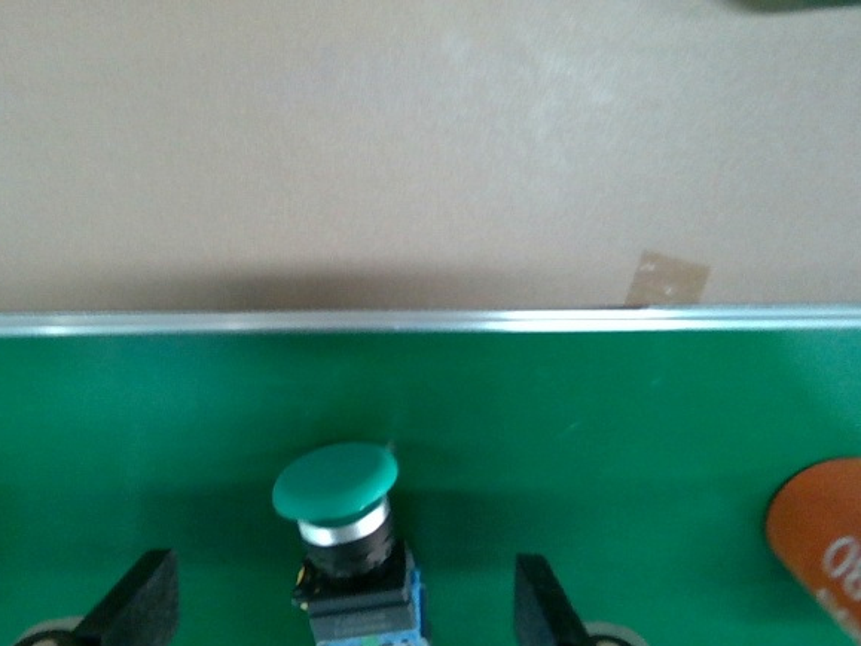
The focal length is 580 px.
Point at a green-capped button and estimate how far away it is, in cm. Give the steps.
Pixel: (330, 484)
Edge pixels: (272, 498), (396, 467)
Size in pixels = sqrt((396 - 272)^2 + (498 - 467)^2) = 128 px
Actual size ≈ 4.1 cm
Depth = focal length * actual size / size in pixels = 580 * 4.1 / 128 = 18.6 cm
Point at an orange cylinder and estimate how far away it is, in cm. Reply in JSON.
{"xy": [812, 521], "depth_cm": 17.7}
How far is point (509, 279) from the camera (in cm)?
24.1
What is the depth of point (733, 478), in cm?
18.5
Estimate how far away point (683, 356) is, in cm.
17.6
